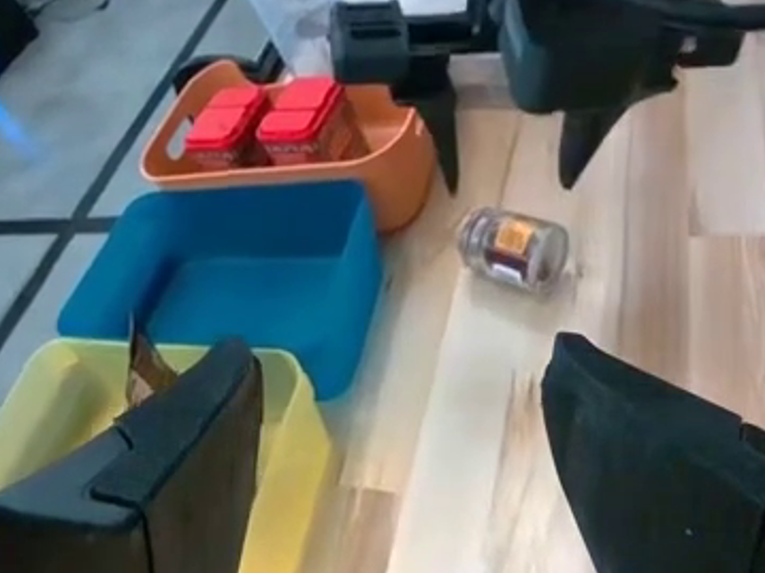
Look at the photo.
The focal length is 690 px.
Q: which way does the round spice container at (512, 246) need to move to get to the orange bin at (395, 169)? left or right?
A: Left.
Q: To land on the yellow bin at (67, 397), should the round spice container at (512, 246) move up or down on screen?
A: Down.
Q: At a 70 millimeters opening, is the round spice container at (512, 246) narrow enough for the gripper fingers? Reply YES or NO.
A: YES.
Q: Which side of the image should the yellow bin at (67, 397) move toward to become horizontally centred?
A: Right.
